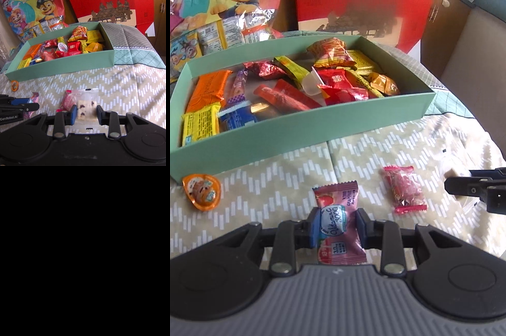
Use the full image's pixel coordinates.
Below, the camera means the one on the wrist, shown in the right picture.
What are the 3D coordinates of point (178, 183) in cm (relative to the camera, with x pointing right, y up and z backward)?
(-18.7, -1.8, -16.7)

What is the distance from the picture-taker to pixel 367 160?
24.1 cm

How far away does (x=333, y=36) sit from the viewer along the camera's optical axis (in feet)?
1.122

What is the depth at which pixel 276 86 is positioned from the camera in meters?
0.277

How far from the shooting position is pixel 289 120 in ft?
0.601

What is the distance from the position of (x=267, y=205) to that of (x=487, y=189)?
0.201m

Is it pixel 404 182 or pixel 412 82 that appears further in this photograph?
pixel 412 82

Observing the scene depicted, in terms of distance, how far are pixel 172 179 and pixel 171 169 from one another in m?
0.039

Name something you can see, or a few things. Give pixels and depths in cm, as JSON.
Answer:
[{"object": "pink-red wrapped candy", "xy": [405, 189], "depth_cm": 20.7}, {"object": "green box", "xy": [309, 129], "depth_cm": 20.9}, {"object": "orange jelly cup", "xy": [202, 192], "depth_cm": 16.0}]

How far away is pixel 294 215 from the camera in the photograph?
187 millimetres

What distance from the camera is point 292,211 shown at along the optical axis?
188 millimetres

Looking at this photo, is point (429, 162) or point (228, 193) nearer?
point (228, 193)

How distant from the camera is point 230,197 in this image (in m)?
0.183

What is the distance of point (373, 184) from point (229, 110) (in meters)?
0.223

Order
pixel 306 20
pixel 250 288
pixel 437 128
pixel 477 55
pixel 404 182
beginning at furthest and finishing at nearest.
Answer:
pixel 477 55
pixel 306 20
pixel 437 128
pixel 404 182
pixel 250 288

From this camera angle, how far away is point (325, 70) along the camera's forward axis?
0.991 ft

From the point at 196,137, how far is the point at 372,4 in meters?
0.571

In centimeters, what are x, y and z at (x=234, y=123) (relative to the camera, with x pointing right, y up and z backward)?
(-13.2, 5.7, -21.6)
